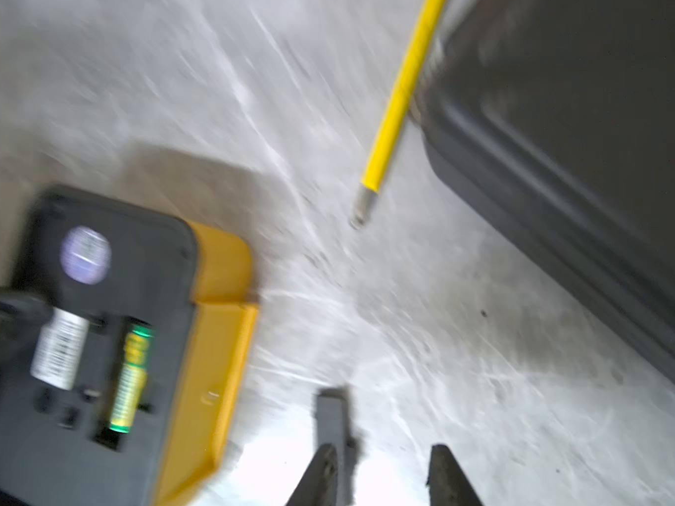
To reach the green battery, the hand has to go left.
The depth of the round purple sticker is 156 mm.
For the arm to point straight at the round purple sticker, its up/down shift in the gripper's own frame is 27 mm up.
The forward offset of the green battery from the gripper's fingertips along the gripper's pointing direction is 50 mm.
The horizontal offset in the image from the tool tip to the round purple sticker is 138 mm to the left.
